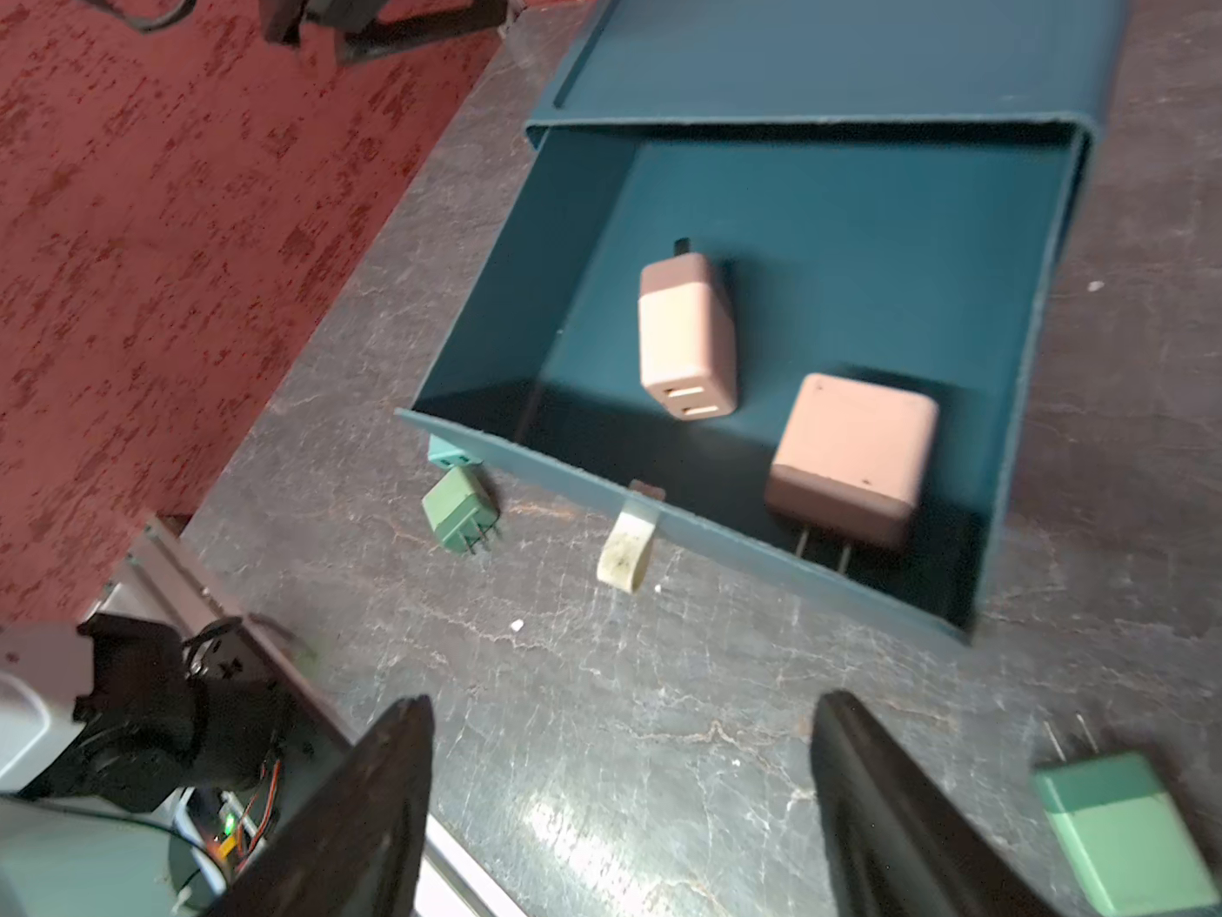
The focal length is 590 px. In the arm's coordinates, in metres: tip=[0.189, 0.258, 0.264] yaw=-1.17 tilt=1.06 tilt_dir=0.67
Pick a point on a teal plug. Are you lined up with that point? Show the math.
Teal plug: pixel (459, 511)
Going straight down, the gripper lands at: (834, 763)
Error right in the picture ≈ -0.228 m
Error up in the picture ≈ 0.147 m
Picture right, in the arm's axes = (cos(yaw), sin(yaw)) = (cos(-1.17), sin(-1.17)) = (0.390, -0.921)
Picture up, in the arm's axes = (-sin(yaw), cos(yaw)) = (0.921, 0.390)
Move = error right × picture right + error up × picture up = -0.228 × (0.390, -0.921) + 0.147 × (0.921, 0.390) = (0.046, 0.267) m
Goal = tip + move = (0.189, 0.258) + (0.046, 0.267) = (0.235, 0.525) m
Length of the move = √(0.046² + 0.267²) = 0.271 m
Lined up (within 0.02 m)? 0.271 ≥ 0.02, so no
